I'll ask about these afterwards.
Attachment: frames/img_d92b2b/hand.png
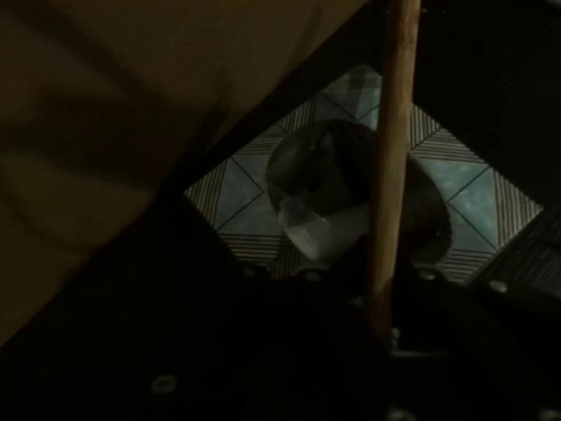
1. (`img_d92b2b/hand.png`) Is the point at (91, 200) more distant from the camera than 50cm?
no
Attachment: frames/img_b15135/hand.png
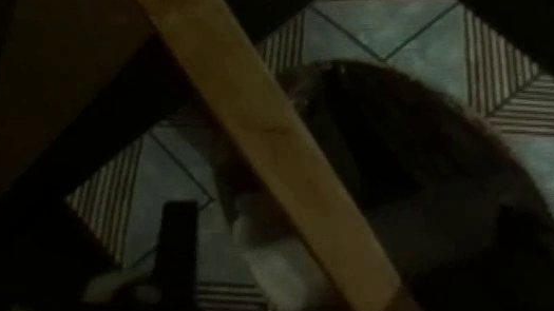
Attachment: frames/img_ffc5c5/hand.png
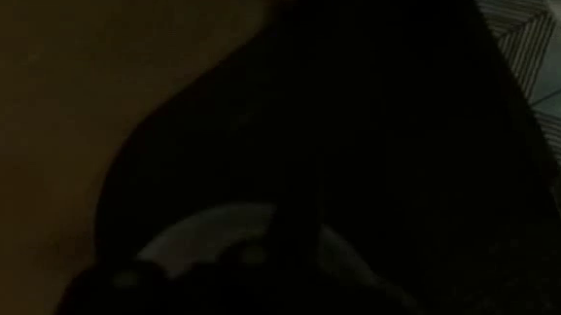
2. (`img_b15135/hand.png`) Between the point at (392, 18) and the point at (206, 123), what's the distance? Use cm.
Straight line: 5.6cm.
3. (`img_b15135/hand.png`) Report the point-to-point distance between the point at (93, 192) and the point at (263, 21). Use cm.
Around 18.7cm, point to point.
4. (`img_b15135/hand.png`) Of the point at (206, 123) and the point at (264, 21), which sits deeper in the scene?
Looks like the point at (264, 21).
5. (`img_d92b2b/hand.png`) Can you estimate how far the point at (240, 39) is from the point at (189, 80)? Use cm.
Straight line: 5.0cm.
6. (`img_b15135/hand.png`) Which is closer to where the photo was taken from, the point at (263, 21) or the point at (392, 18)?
It's the point at (392, 18).
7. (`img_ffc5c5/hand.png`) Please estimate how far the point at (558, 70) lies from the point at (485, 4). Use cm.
About 3.7cm.
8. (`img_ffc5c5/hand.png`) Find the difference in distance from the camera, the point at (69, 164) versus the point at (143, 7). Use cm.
by 6.5cm
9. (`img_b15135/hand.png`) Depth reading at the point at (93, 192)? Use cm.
I'd say 19.4cm.
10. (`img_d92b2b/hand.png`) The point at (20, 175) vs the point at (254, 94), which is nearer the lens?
Should be the point at (20, 175).
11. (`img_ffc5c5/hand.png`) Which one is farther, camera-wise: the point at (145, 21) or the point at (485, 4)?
My answer is the point at (145, 21).
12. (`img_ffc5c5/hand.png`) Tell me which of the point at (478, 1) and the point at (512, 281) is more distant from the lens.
Looks like the point at (512, 281).
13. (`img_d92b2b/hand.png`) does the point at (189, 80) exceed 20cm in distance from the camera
yes
